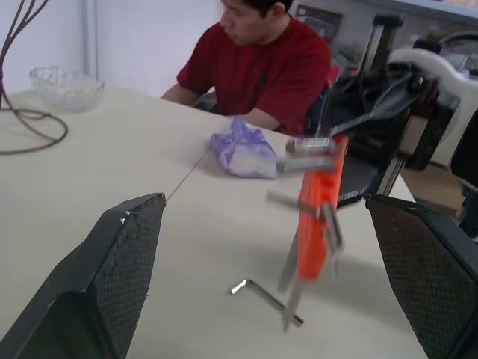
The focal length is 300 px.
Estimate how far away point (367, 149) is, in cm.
15.0
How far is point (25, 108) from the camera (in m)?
0.502
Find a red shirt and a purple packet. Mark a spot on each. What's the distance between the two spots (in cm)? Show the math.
Red shirt: pixel (258, 63), depth ≈ 85.1 cm
Purple packet: pixel (243, 148), depth ≈ 44.7 cm
Offset in the image plane ≈ 29.7 cm
Depth offset = 85.1 − 44.7 = 40.4 cm
Distance = √(offset in the image plane² + depth offset²) = √(29.7² + 40.4²) = 50.1 cm
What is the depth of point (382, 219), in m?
0.092
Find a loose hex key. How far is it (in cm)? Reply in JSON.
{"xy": [263, 294], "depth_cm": 27.9}
